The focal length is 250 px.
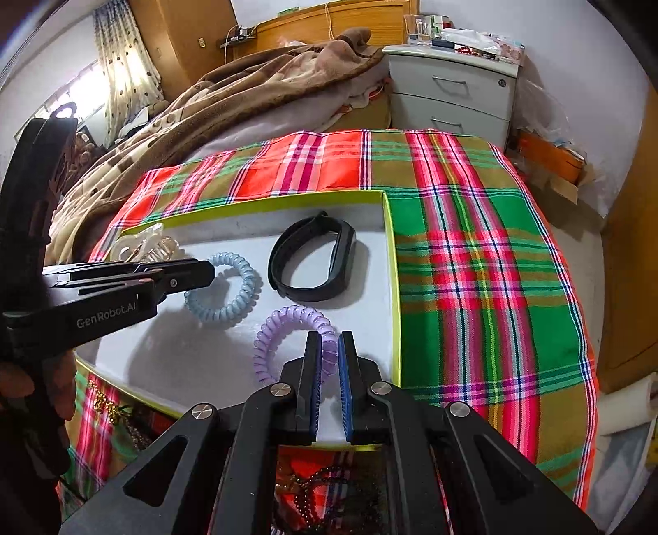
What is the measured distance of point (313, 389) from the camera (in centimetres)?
7.7

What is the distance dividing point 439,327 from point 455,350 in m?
0.017

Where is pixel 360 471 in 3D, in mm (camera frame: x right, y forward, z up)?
(17, 100, -100)

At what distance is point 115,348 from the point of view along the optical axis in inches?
6.44

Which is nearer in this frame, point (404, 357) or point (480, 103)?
point (404, 357)

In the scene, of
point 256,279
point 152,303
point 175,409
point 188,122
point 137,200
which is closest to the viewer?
point 152,303

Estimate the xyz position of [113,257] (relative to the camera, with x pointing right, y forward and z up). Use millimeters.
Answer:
(-200, 175, 17)

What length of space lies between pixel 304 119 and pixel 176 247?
0.487 m

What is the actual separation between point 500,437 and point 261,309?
14.8cm

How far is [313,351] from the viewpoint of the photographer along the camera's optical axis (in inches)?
3.90

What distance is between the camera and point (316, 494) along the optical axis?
0.096 metres

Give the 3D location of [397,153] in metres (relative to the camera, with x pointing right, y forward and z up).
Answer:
(0.075, 0.240, 0.131)

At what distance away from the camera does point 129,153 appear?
0.629 m

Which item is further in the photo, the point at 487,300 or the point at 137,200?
the point at 137,200

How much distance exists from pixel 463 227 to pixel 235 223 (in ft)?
0.597

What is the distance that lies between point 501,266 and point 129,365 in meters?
0.295

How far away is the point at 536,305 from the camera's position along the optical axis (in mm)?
126

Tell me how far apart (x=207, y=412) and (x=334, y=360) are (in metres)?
0.078

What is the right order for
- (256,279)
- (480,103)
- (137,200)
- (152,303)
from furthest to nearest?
1. (480,103)
2. (137,200)
3. (256,279)
4. (152,303)

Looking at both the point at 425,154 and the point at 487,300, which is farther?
the point at 425,154

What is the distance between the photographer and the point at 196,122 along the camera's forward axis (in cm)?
45.0

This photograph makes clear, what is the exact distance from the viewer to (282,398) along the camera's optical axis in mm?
71

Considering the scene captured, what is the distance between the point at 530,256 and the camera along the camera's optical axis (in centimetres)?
14.5
